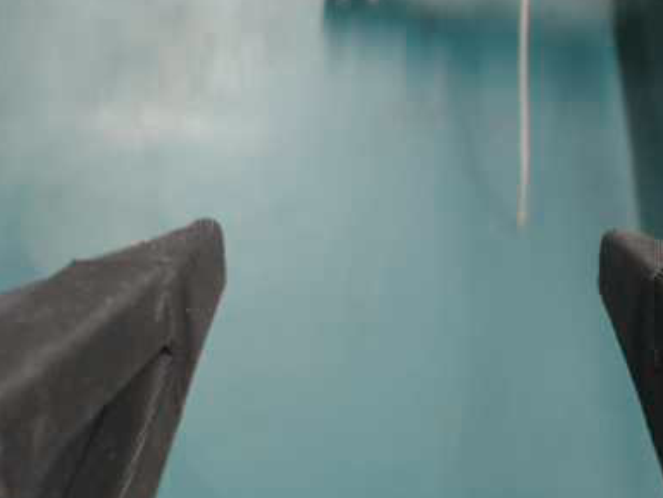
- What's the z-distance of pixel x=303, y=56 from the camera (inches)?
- Approximately 19 inches.
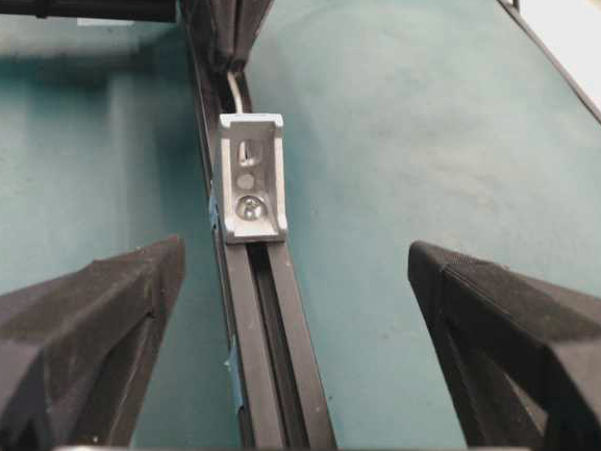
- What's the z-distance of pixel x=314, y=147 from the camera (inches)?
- Approximately 12 inches.
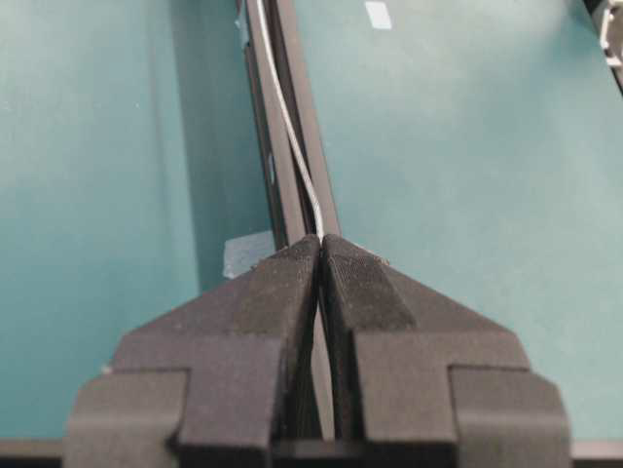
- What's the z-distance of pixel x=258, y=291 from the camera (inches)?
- Approximately 3 inches.
